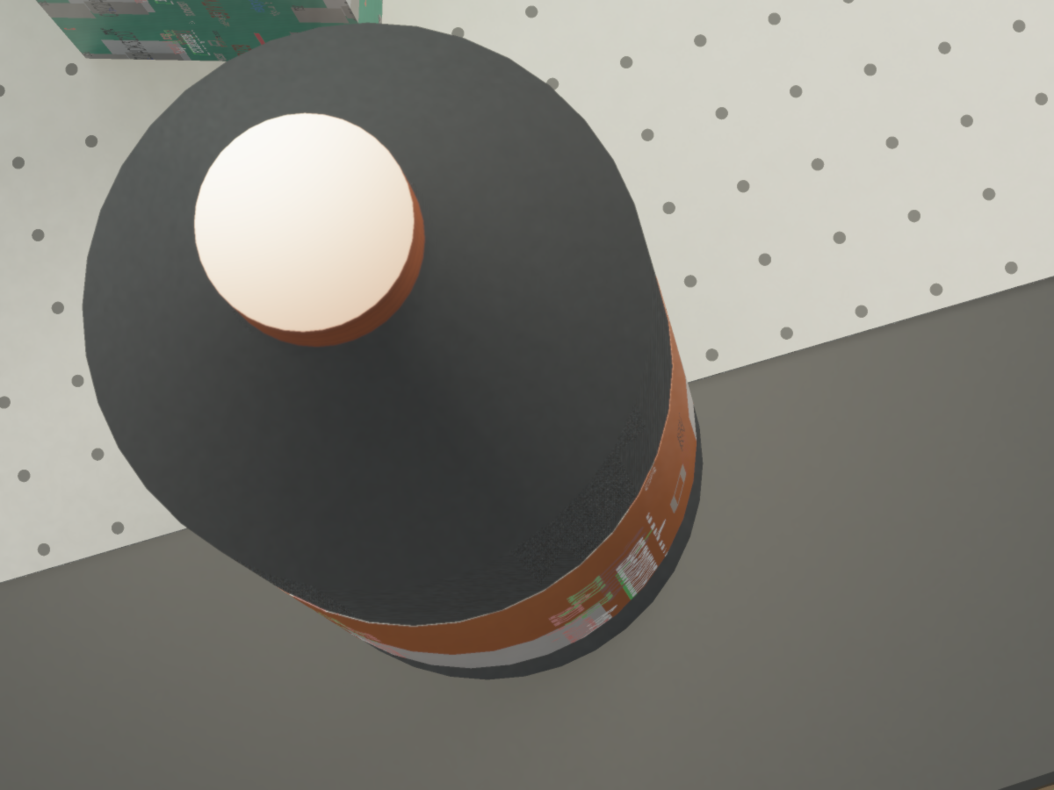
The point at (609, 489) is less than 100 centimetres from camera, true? Yes
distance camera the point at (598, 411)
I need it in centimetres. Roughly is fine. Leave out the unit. 68
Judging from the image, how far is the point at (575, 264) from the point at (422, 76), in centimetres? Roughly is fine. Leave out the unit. 4
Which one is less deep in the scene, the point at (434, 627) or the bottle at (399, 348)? bottle at (399, 348)
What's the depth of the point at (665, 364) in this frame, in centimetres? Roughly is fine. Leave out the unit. 74
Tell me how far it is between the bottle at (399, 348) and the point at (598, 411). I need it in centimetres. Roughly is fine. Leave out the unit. 5
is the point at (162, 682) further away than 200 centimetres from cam No
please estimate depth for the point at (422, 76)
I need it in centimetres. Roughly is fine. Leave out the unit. 67
